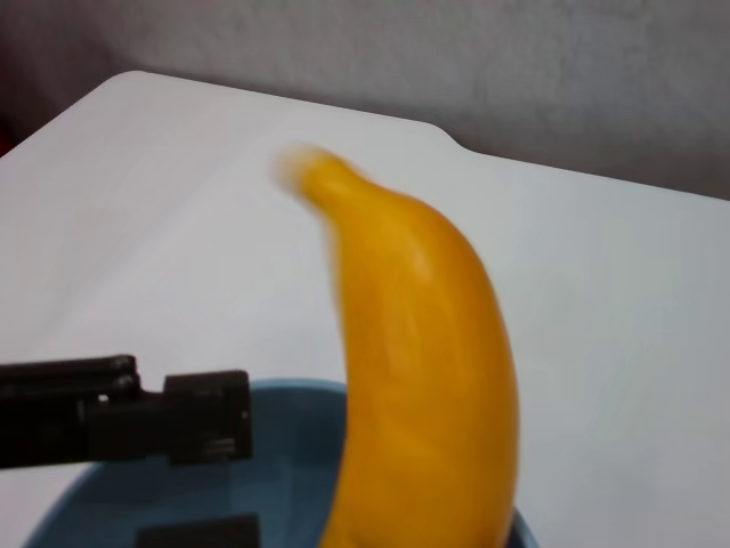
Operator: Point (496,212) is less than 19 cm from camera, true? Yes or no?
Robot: no
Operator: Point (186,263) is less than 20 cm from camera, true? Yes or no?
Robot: no
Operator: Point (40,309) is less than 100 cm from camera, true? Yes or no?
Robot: yes
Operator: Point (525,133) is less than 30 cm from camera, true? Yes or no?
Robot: no
